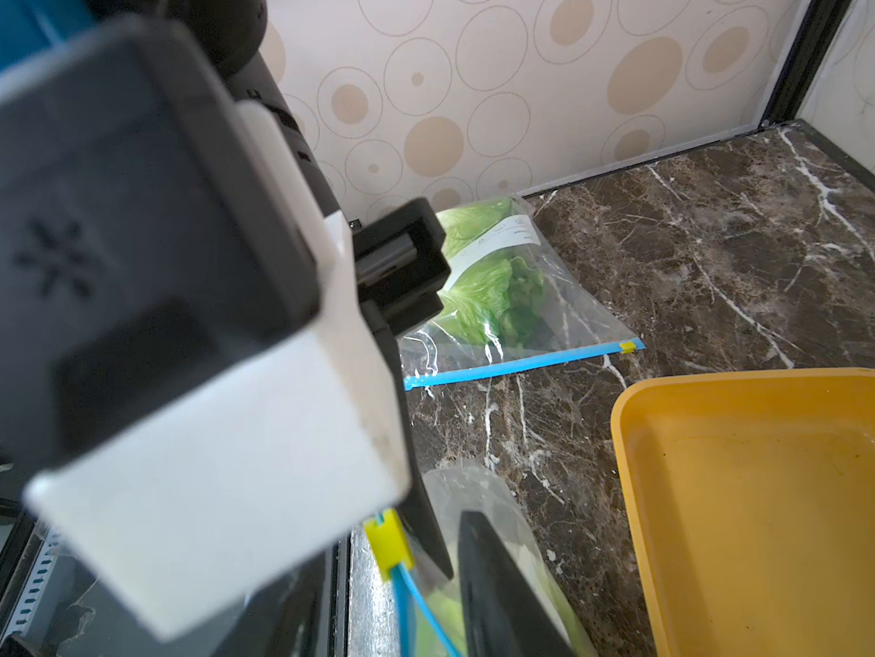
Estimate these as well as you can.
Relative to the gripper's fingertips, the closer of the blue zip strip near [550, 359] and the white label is the blue zip strip.
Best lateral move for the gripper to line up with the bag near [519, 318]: right.
